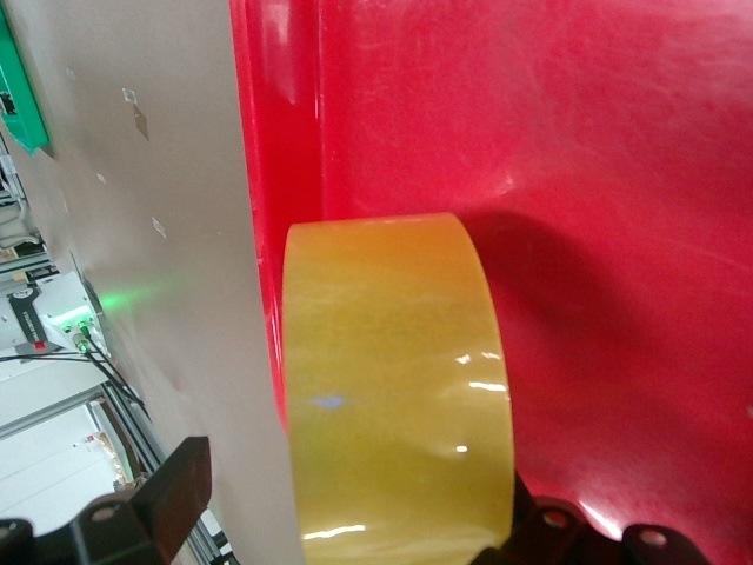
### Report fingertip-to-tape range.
71 mm

